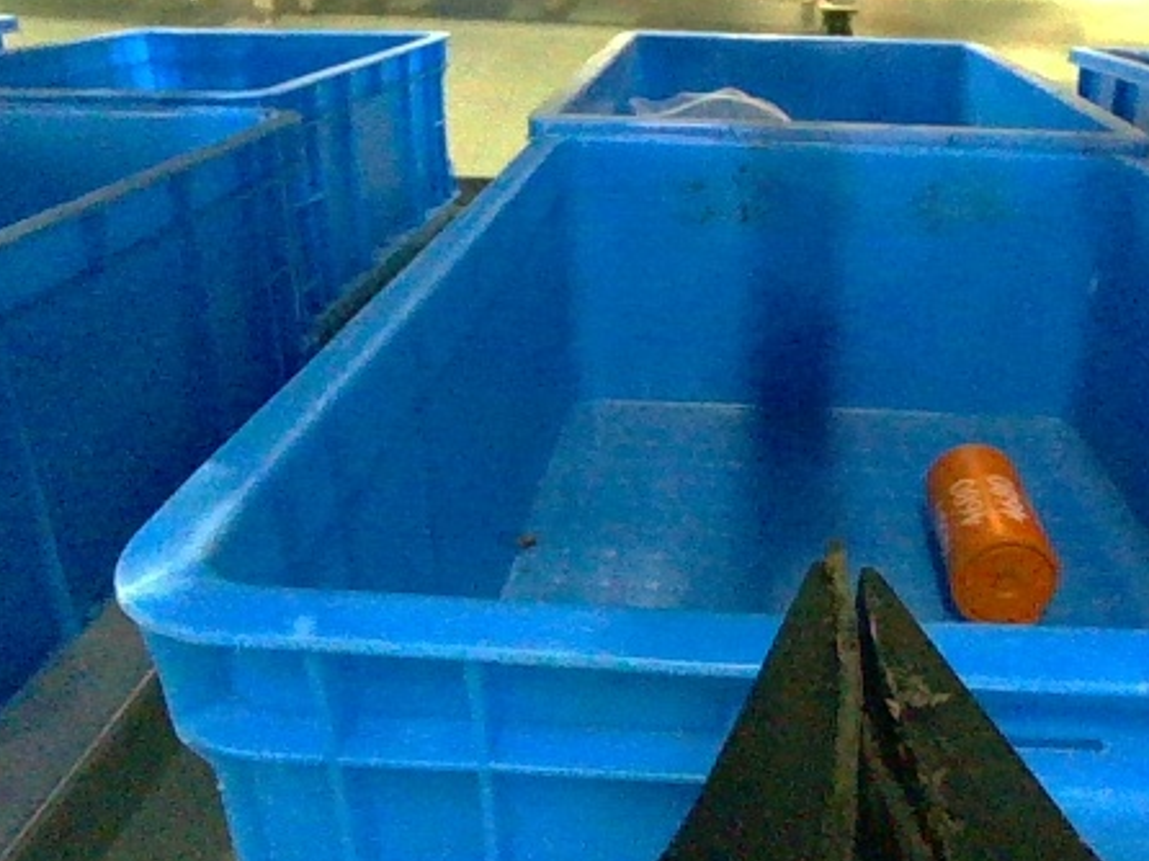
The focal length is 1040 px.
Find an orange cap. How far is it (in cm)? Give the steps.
Location: (990, 527)
Edges: (940, 548), (1043, 523)
Span in pixels = sqrt((1043 - 940)**2 + (548 - 523)**2) = 106 px
Real span ~ 4.2 cm
Depth = focal length * real span / span in pixels = 1040 * 4.2 / 106 = 41.2 cm
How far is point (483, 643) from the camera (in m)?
0.163
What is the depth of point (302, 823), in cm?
19.2
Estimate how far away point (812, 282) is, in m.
0.579
